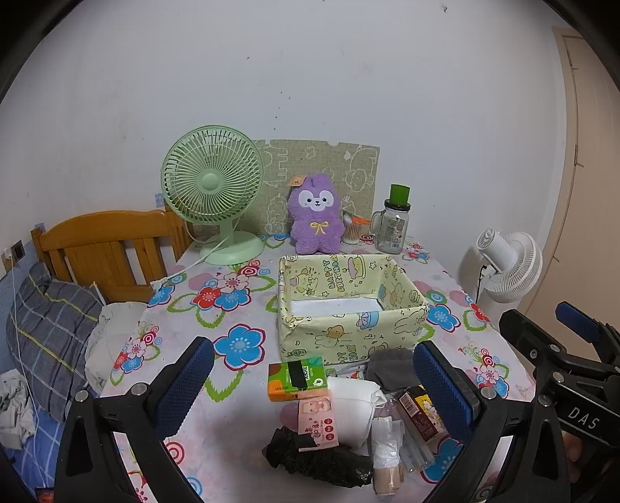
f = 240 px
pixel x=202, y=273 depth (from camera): 51 cm
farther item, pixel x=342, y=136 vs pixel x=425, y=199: Pixel x=425, y=199
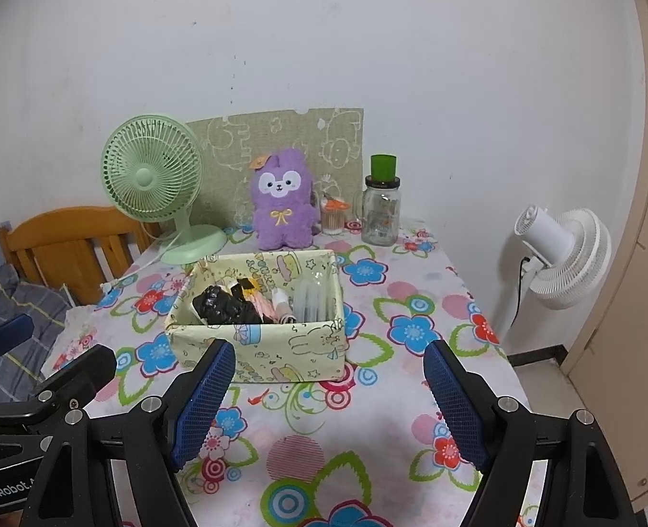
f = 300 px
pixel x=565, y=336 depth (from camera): 103 cm
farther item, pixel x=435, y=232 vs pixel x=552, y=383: Pixel x=552, y=383
